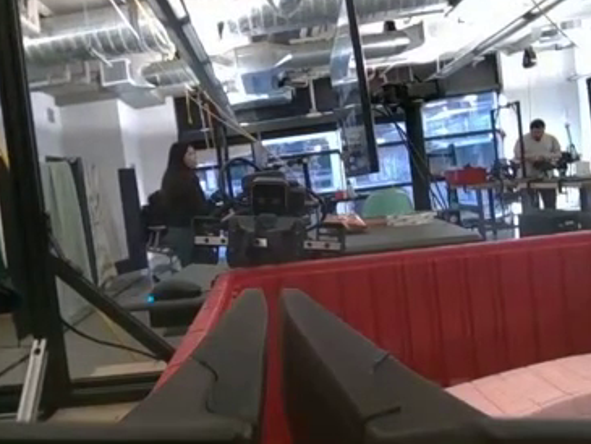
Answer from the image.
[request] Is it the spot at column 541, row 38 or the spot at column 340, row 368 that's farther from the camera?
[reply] spot at column 541, row 38
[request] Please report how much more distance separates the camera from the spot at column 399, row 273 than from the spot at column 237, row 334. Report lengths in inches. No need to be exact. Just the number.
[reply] 19
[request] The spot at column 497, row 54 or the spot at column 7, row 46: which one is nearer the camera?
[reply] spot at column 7, row 46
